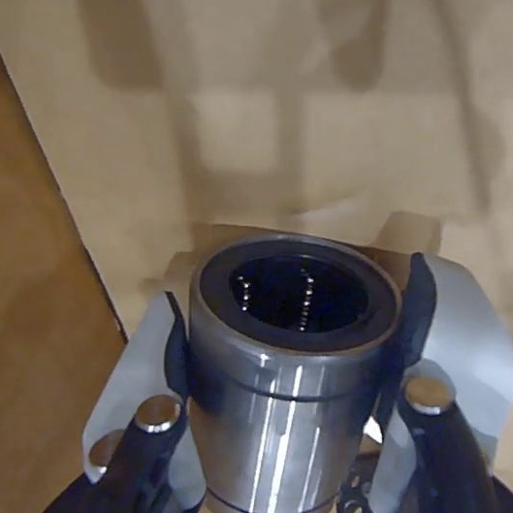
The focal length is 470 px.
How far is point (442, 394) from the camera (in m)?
0.08
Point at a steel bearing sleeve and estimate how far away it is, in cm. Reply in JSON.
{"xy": [290, 394], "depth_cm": 9.5}
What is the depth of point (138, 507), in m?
0.07
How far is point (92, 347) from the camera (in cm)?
15.0
